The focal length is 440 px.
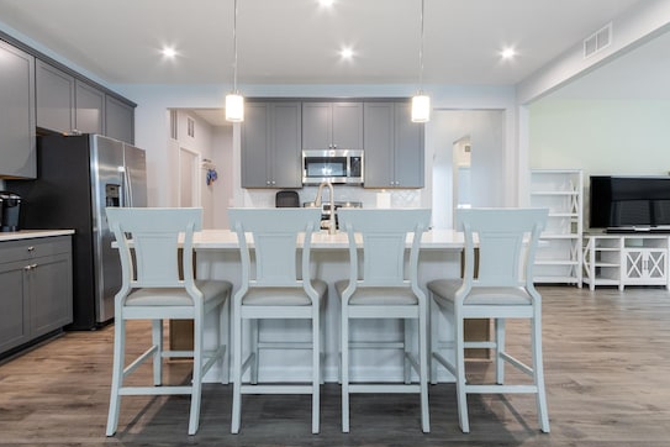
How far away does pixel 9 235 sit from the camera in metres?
3.15

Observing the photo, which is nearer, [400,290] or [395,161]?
[400,290]

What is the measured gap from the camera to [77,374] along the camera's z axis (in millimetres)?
2819

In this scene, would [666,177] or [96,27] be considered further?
[666,177]

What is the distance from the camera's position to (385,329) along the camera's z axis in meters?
2.62

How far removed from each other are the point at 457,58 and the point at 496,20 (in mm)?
888

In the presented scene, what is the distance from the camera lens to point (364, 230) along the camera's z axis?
6.61 feet

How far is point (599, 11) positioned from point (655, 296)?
3.54m

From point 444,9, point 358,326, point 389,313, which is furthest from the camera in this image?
point 444,9

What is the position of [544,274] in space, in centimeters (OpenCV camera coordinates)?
(292, 71, 607)

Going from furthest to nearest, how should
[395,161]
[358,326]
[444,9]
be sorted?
[395,161], [444,9], [358,326]

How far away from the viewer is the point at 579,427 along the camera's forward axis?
2065 millimetres

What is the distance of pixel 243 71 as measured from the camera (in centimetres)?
488

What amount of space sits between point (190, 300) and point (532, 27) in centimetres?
348

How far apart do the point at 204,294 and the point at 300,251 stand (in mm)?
589

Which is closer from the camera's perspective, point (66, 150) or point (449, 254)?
point (449, 254)

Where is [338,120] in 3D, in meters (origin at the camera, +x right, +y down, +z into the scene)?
(0.05, -1.23, 5.32)

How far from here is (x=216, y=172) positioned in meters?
7.94

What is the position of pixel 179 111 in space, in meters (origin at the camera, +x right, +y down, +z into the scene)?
(-2.07, -1.49, 5.97)

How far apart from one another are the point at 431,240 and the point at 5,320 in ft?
9.40

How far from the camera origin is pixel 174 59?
4493 millimetres

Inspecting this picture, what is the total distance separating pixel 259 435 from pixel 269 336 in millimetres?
661

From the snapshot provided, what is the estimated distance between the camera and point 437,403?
235cm
